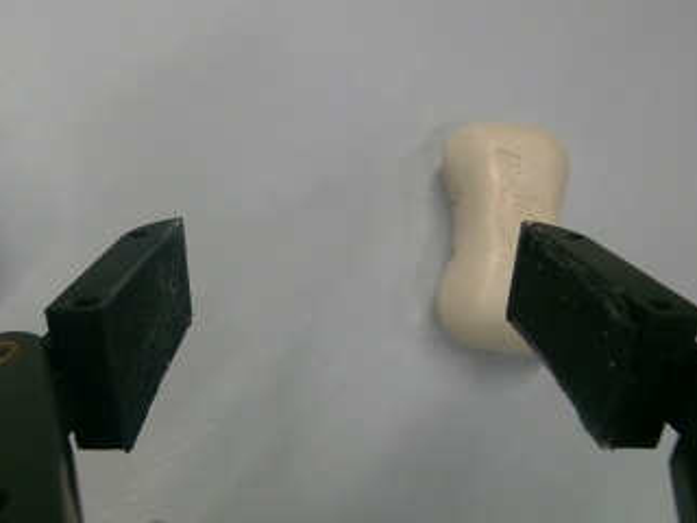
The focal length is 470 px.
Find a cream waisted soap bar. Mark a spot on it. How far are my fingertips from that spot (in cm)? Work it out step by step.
Where the fingertips would meet: pixel (341, 241), depth ≈ 10.8 cm
Cream waisted soap bar: pixel (497, 234), depth ≈ 17.3 cm
Ahead = object depth - fingertip depth = 17.3 - 10.8 = 6.5 cm
Right of the fingertips ≈ 6.0 cm
Down from the fingertips ≈ -0.5 cm
Straight-line distance = √(ahead² + right² + down²) = √(6.5² + 6.0² + (-0.5)²) = 8.9 cm
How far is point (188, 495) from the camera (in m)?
0.174
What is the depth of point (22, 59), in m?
0.220
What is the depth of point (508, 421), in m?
0.186
